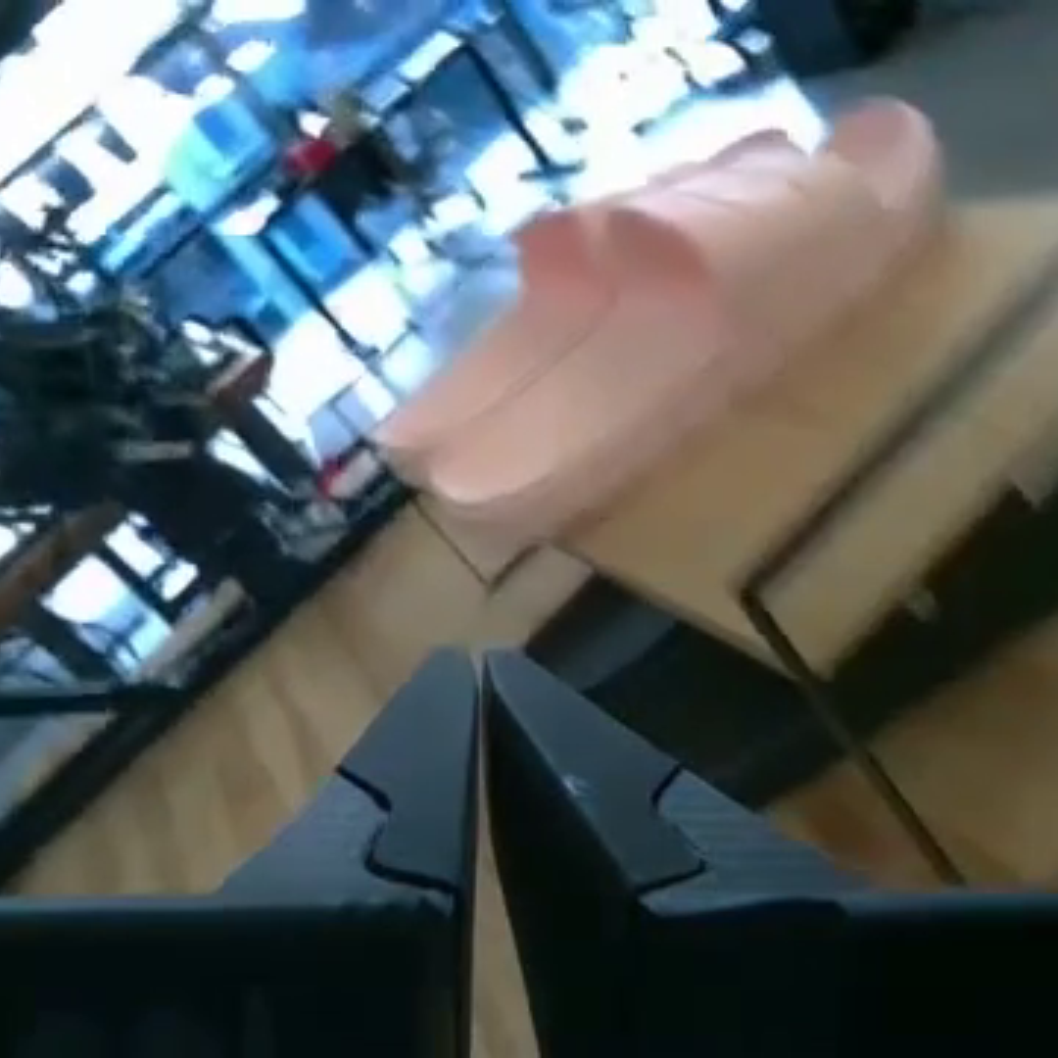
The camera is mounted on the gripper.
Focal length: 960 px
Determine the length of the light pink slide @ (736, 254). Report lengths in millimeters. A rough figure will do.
251
